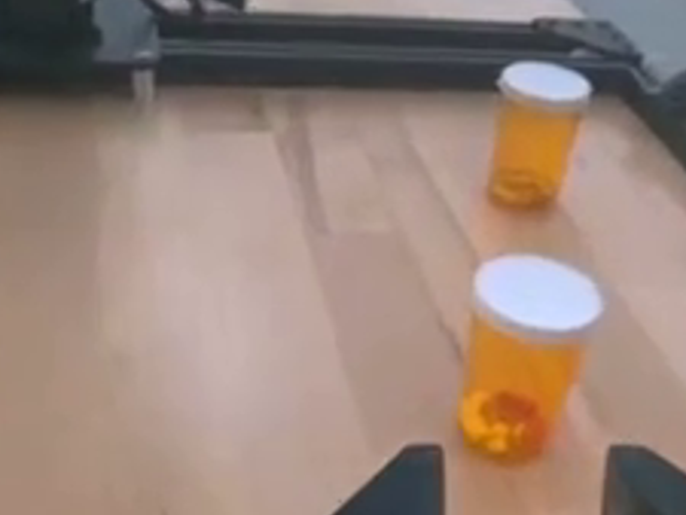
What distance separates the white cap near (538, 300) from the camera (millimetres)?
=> 342
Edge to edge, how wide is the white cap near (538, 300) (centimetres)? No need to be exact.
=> 4
